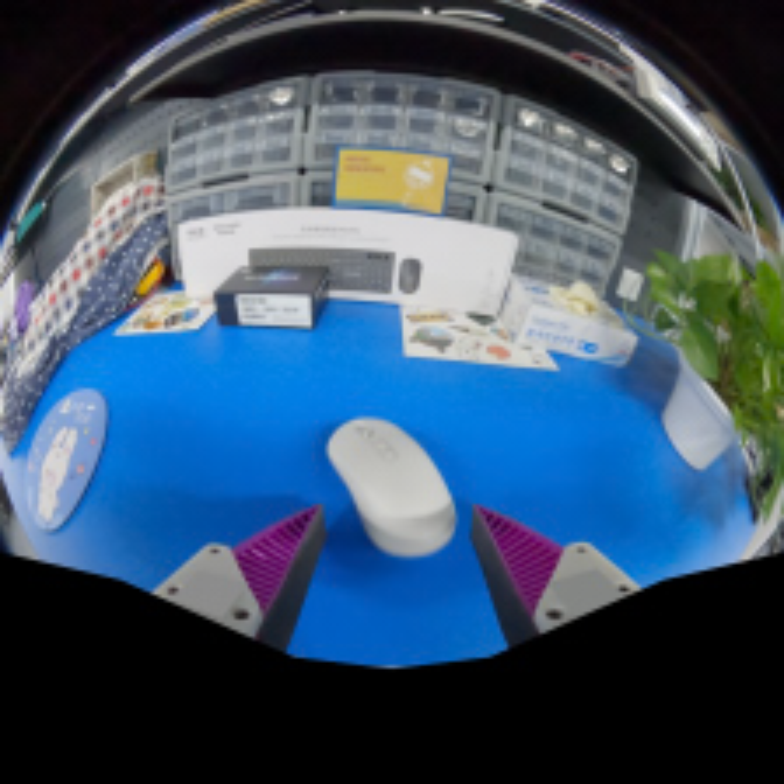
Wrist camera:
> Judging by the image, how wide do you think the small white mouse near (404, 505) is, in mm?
approx. 56 millimetres
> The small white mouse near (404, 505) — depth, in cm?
approx. 18.0 centimetres
